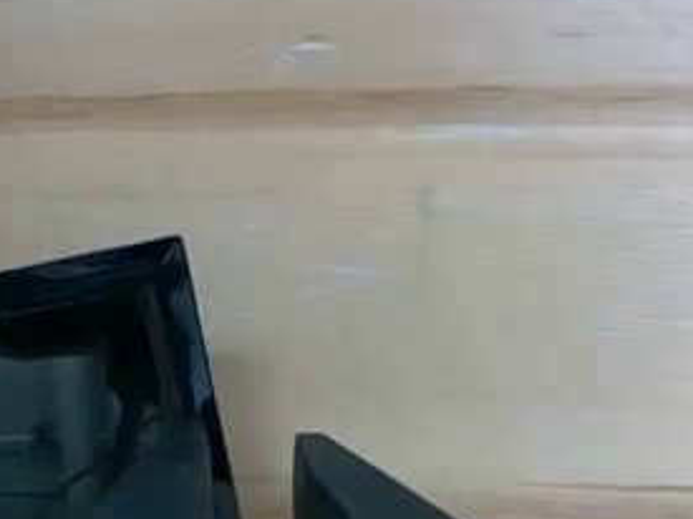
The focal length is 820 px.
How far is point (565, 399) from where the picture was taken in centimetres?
12.2

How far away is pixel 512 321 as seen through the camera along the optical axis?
0.389 ft

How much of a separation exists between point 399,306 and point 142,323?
0.118ft

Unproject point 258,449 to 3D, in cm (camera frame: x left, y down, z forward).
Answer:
(1.4, 2.9, 12.2)

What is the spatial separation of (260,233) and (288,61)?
0.075 feet

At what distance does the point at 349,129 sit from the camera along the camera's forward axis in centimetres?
11.1

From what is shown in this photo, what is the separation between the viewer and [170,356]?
4.37 inches

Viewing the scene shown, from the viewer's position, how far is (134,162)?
111 mm

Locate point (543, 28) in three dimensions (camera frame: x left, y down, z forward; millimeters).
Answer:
(-23, -28, 109)

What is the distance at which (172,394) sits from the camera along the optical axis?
11.1cm

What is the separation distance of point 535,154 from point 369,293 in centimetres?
2.8

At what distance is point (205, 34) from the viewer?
0.107 m

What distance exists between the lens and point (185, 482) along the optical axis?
0.276 ft

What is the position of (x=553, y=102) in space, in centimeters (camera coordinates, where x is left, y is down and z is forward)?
(-2.5, -2.0, 11.2)

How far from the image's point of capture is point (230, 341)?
0.387 ft

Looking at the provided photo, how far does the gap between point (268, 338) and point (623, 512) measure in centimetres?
5.8

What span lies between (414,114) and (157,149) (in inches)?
1.35

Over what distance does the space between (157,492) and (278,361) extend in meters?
0.041
